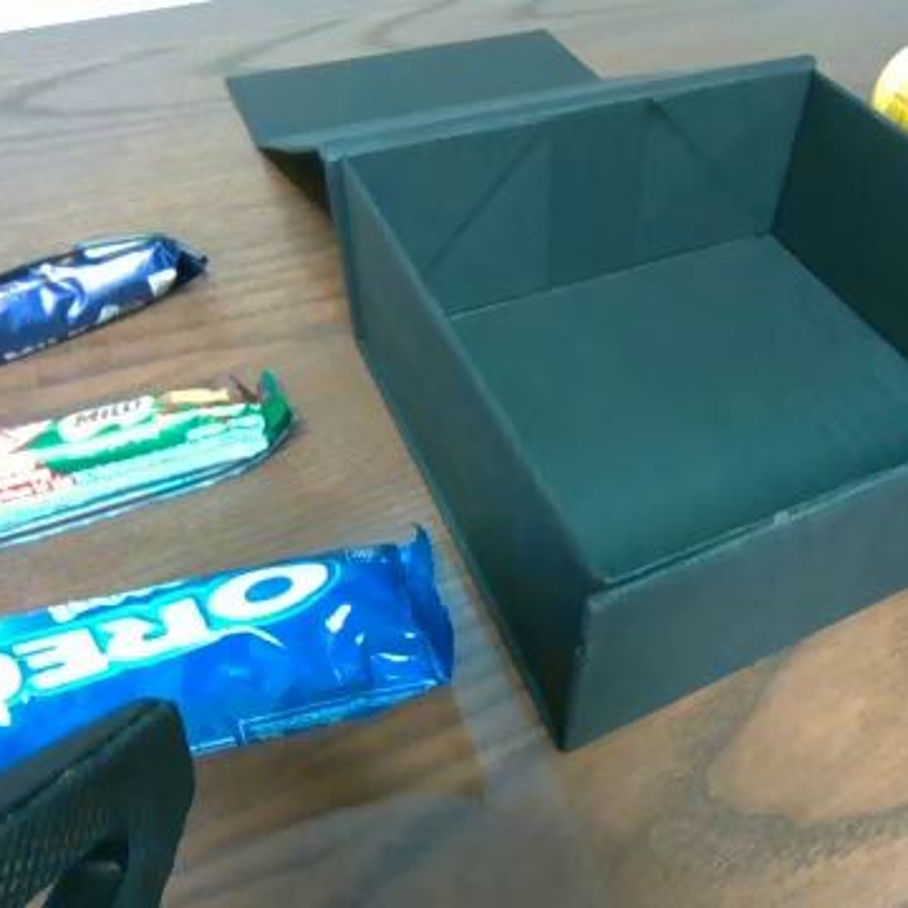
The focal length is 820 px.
Q1. Starting at the dark-blue glossy plastic snack packet at pixel x=6, y=316 in the picture, which direction, left or right, leads horizontally to the Oreo packet at pixel x=286, y=644?
A1. Right

Q2. In a mirrored copy of the camera image, which side of the dark-blue glossy plastic snack packet at pixel x=6, y=316 would the Oreo packet at pixel x=286, y=644 appear on: right or left?
A2. Left

